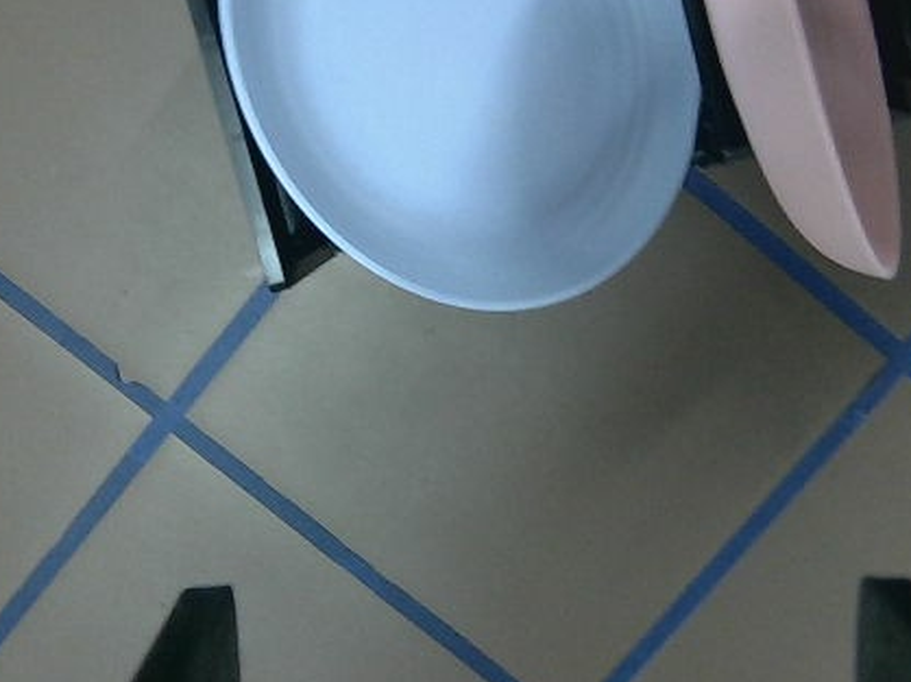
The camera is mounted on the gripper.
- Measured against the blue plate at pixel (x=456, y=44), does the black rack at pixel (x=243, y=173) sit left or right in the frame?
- Left
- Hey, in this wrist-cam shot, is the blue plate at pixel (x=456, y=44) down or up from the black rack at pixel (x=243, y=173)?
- Up
